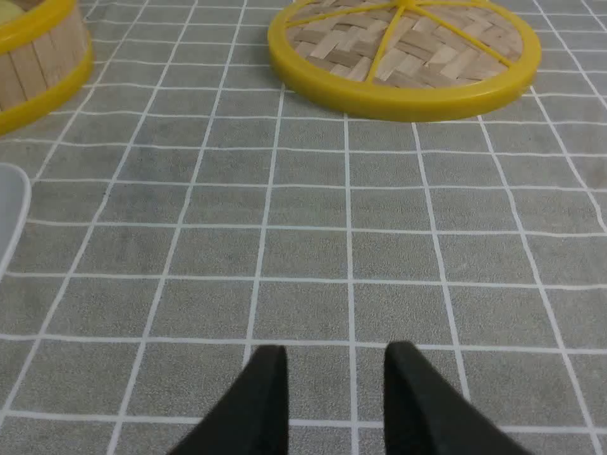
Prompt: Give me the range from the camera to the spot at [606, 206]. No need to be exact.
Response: 34 centimeters

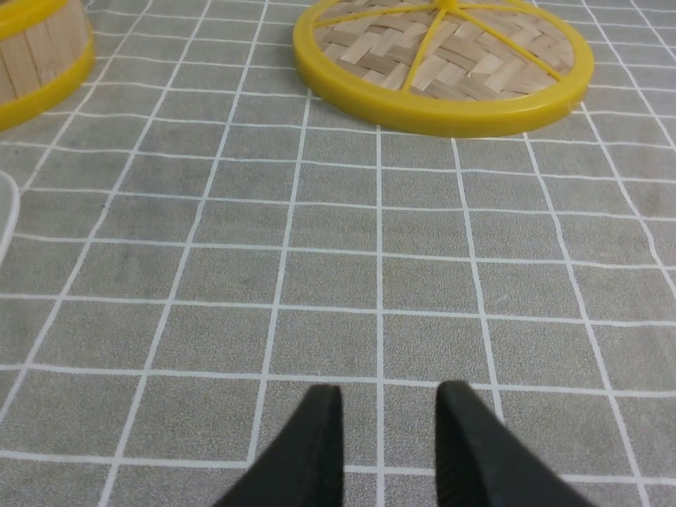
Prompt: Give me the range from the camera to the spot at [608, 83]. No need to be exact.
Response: 48 centimeters

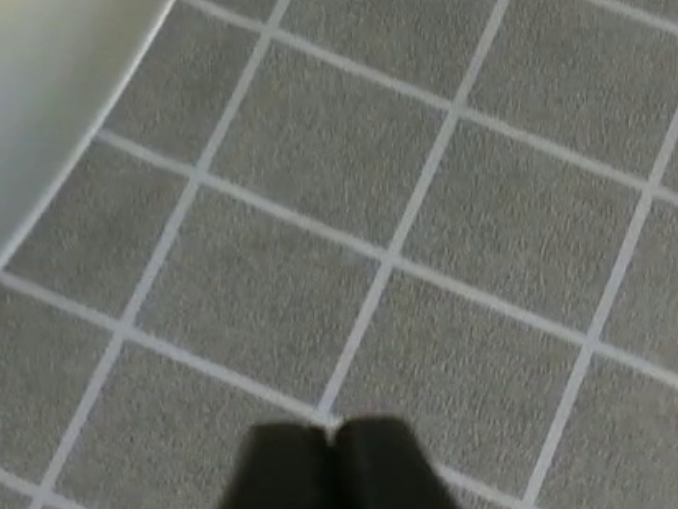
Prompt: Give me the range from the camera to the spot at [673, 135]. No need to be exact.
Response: 35 centimeters

